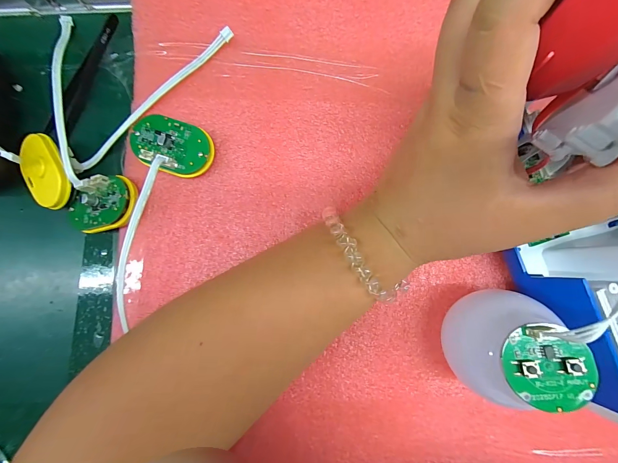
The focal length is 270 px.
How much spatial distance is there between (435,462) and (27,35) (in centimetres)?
43.9

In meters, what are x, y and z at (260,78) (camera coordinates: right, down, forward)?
(-0.035, -0.112, 0.198)

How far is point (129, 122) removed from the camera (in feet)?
0.61

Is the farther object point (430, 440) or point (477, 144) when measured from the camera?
point (430, 440)

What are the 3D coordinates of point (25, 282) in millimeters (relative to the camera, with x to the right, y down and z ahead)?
(-203, 37, 194)

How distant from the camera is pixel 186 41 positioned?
0.655 feet

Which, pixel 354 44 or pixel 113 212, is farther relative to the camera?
pixel 354 44

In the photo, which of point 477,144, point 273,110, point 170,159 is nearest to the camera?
point 477,144

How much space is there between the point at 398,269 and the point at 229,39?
19.6cm

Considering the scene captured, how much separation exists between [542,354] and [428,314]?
71mm

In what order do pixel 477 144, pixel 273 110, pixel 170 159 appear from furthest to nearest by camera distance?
pixel 273 110
pixel 170 159
pixel 477 144

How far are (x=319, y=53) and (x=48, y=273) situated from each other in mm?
252

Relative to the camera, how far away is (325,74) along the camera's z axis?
7.79 inches

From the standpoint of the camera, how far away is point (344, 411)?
0.18 m

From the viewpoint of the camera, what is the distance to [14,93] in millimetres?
199

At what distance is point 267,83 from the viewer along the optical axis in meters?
0.20

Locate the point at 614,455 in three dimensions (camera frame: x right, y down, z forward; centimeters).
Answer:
(19.6, 14.4, 17.4)

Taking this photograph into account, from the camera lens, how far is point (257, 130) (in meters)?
0.19

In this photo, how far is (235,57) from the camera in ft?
0.65

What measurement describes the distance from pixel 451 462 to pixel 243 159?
0.24m

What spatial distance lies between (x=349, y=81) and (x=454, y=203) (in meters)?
0.14

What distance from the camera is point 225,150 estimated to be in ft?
0.63
